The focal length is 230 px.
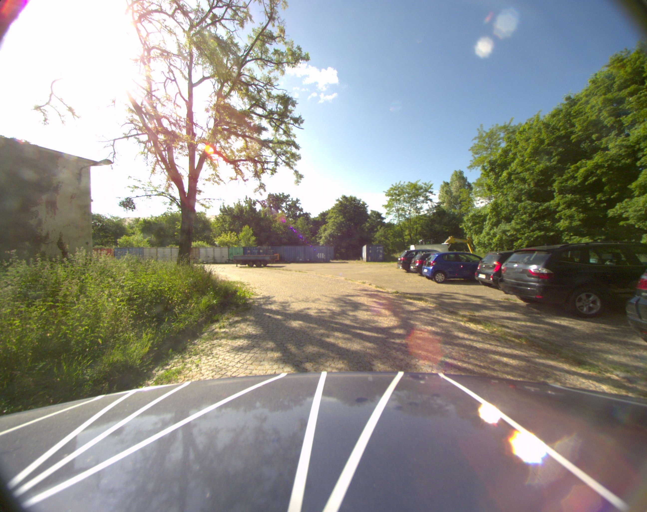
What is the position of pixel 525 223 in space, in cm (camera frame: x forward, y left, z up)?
(1997, -1762, 309)

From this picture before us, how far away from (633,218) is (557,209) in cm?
553

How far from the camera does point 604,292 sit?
491 cm

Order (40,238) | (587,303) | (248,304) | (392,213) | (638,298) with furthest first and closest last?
(392,213) > (40,238) > (248,304) > (587,303) > (638,298)

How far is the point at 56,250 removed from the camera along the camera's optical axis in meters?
9.26

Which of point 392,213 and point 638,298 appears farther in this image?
point 392,213

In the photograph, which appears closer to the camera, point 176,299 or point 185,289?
point 176,299

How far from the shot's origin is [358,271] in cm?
2001

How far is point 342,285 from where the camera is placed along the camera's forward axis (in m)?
11.5

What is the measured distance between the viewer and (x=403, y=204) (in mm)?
49820

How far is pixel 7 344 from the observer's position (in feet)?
8.30

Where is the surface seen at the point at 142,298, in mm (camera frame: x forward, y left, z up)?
(4571, 3675, -810)

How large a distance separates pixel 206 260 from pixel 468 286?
118ft

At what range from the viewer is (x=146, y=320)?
428cm

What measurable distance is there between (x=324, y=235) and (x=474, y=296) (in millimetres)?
41006

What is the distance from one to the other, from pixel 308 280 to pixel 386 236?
49.6 m

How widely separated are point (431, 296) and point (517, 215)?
21.3 m

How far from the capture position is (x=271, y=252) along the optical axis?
3460cm

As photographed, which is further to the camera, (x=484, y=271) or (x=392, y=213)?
(x=392, y=213)

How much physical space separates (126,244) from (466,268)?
181ft

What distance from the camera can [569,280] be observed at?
16.6 ft

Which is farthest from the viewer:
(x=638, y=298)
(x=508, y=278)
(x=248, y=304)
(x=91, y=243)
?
(x=91, y=243)

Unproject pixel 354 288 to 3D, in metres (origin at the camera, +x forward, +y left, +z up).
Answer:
(10.61, -1.39, -1.37)
